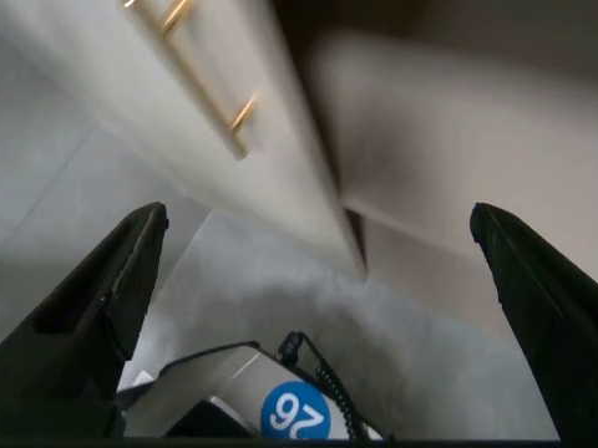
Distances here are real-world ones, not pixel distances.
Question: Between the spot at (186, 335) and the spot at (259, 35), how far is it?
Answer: About 82.0 centimeters.

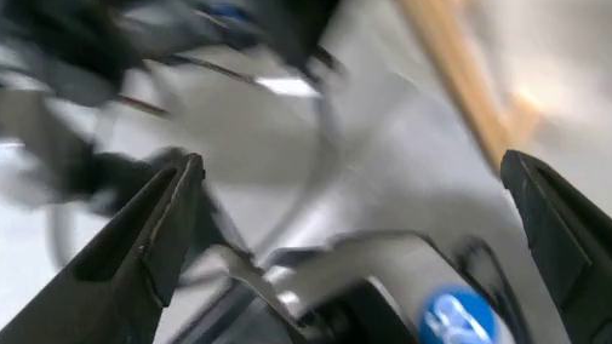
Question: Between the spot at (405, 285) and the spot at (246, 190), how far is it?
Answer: About 44.0 centimeters.

